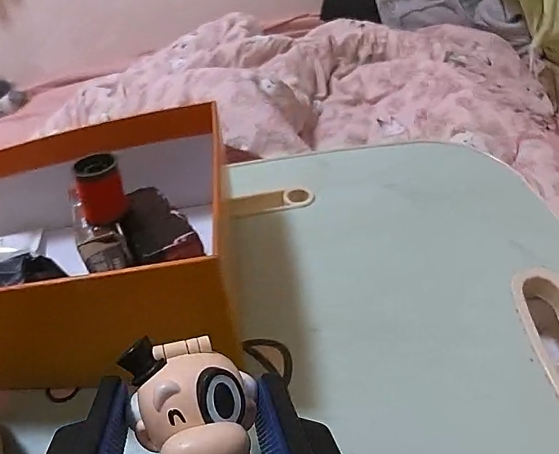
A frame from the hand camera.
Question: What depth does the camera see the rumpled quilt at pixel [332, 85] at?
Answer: 84.6 cm

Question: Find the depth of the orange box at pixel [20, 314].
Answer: 13.0 cm

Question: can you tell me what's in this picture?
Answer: a cartoon-faced figure with a little black hat sits between dark gripper jaws by an open orange box of small items on a pale green table, with a rumpled pink quilt behind.

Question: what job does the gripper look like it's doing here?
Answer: probably handling a cartoon-faced figure

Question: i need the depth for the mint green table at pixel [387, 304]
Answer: 19.6 cm

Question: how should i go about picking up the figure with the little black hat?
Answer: hold it gently by the sides of its head and avoid knocking the little hat.

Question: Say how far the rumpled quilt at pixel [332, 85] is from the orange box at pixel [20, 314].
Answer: 80.8 cm

